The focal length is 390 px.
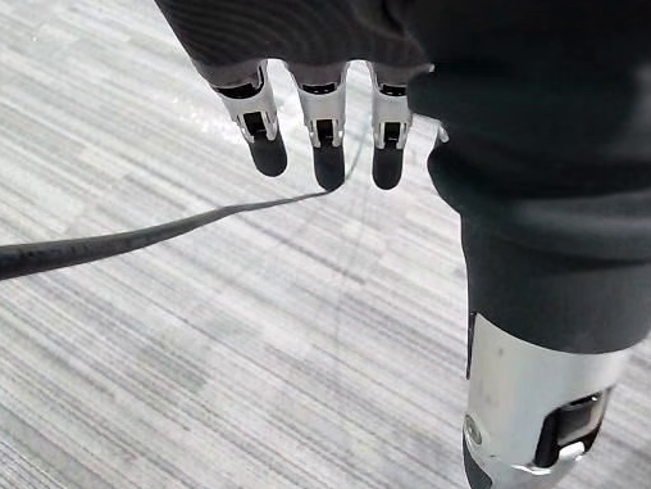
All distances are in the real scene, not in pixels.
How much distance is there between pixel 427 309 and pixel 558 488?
262 millimetres

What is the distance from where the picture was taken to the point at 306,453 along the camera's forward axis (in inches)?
17.83

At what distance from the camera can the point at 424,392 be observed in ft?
1.560

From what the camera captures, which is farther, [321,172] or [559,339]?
[321,172]

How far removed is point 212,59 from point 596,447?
21.78 inches

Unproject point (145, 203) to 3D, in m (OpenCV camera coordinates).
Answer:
(-0.289, -0.064, 0.676)

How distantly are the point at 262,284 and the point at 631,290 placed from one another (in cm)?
54.3

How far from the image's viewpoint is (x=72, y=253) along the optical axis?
0.092 metres

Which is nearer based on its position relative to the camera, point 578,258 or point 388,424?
point 578,258

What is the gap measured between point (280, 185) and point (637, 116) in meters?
0.655

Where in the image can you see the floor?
(141,383)

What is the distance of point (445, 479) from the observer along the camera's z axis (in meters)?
0.418

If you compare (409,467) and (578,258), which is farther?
(409,467)

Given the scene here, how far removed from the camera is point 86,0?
973mm

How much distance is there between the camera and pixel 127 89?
82.2 cm

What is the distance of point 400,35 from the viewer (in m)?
0.065

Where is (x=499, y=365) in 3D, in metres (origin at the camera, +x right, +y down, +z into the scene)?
(0.039, 0.027, 0.081)

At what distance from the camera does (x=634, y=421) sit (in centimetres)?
42.5
